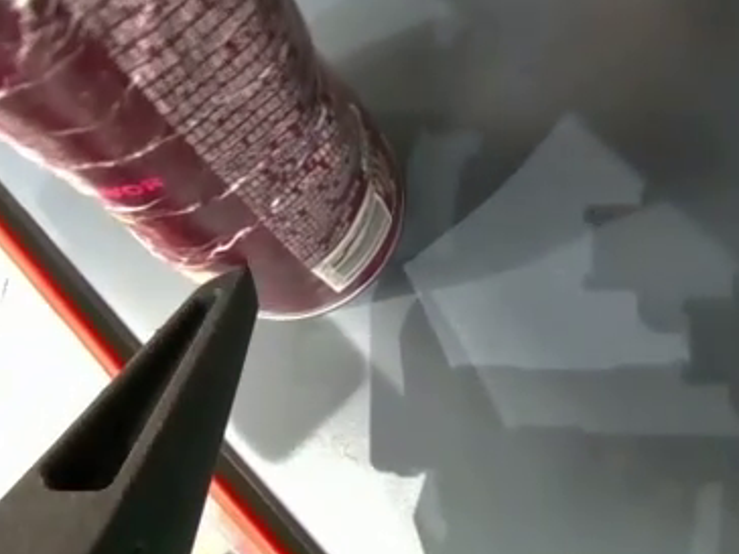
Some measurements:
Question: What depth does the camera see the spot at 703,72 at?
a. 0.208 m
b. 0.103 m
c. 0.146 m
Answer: a.

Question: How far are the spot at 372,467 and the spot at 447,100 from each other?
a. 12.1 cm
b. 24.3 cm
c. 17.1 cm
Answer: a.

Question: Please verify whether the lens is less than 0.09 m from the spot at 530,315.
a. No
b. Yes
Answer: a.

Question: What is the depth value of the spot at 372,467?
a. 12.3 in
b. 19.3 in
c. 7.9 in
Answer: c.

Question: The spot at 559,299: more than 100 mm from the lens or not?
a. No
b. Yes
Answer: b.

